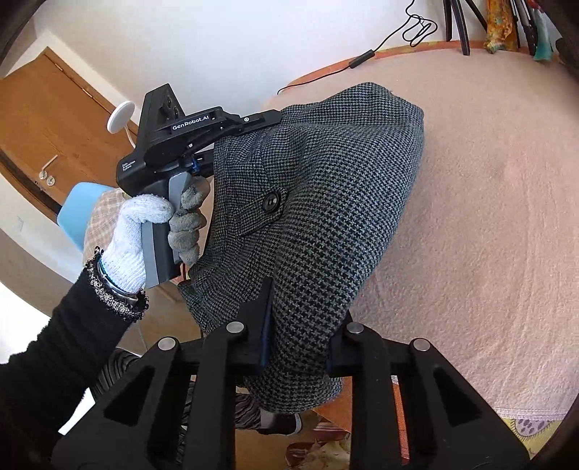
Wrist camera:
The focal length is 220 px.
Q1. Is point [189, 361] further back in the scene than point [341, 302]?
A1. No

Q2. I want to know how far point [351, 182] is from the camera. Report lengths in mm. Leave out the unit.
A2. 107

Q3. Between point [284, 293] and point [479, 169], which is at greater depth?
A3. point [479, 169]

